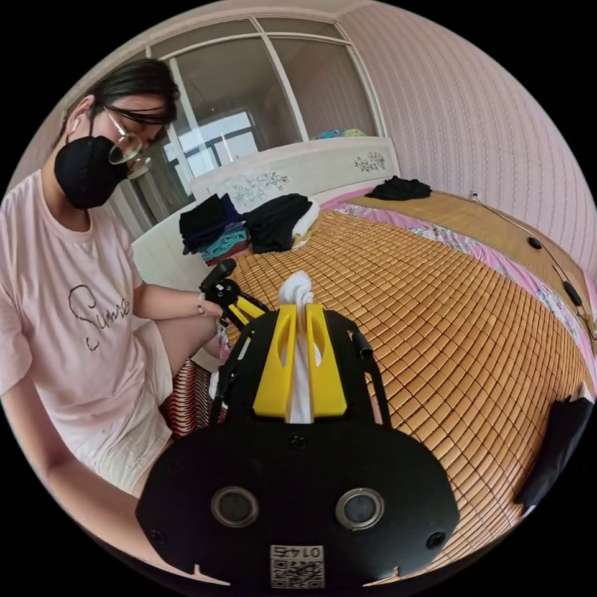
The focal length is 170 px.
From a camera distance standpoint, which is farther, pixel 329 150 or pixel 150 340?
pixel 329 150

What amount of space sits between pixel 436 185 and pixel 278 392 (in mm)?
1934

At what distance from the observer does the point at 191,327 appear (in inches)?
20.06

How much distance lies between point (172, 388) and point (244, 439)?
1.643 feet

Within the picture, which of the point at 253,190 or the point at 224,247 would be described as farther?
the point at 253,190

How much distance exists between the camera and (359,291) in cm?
46.5

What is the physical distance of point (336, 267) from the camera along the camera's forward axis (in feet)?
1.880

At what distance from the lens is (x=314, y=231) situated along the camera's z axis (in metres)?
0.852

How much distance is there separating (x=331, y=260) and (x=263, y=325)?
21.93 inches

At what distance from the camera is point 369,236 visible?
676mm

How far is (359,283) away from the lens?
0.489m

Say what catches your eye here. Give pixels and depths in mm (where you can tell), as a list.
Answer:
- bamboo mat (436, 311): 344 mm
- headboard (299, 170): 1065 mm
- t-shirt (297, 288)
- black garment (277, 221): 708 mm
- person (74, 311)

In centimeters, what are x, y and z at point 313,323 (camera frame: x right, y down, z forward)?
(0.9, 1.1, 10.1)

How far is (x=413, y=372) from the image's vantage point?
26.9cm

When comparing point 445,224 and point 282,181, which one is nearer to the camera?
point 445,224

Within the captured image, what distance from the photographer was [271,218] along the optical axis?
69.5 centimetres

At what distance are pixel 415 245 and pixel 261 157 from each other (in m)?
1.128

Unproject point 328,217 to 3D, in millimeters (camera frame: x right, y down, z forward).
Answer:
(181, -519, 977)
